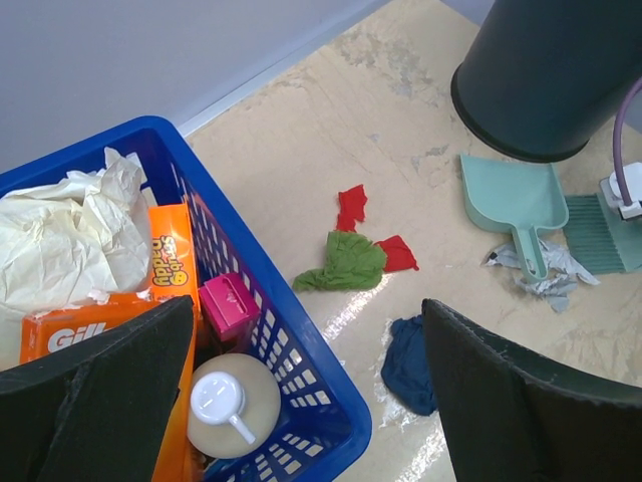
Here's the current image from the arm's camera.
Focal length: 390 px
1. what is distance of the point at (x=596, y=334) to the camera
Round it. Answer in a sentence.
The point at (x=596, y=334) appears at a camera distance of 19 inches.
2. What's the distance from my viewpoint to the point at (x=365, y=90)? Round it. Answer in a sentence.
The point at (x=365, y=90) has a depth from the camera of 24 inches.
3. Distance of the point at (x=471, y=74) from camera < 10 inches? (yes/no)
no
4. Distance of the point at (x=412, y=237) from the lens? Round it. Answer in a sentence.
The picture puts the point at (x=412, y=237) at a depth of 20 inches.
